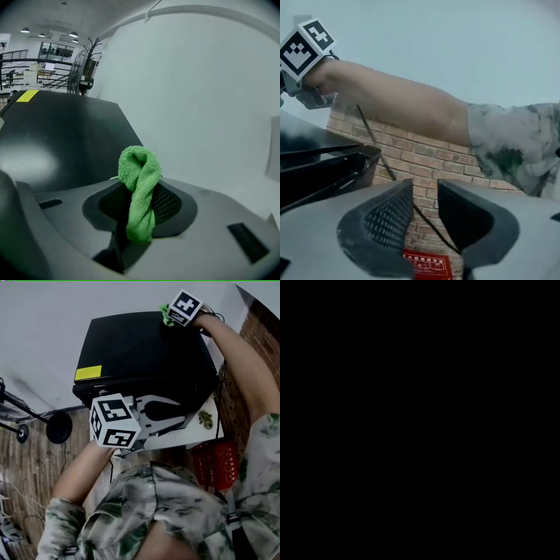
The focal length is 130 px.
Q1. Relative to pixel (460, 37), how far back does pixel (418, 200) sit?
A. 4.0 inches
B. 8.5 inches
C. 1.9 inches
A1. B

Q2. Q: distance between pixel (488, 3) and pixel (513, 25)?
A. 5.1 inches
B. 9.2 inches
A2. B

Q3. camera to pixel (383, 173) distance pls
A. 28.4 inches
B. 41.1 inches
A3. A

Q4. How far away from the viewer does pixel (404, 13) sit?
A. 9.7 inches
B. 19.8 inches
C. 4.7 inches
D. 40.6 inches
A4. B

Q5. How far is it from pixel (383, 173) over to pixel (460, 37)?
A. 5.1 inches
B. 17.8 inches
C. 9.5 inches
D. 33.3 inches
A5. D

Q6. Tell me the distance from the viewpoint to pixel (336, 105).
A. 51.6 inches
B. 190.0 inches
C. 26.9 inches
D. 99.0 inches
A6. C

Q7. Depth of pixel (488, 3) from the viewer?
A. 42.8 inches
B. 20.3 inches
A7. B

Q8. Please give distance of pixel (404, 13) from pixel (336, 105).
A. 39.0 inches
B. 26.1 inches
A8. B

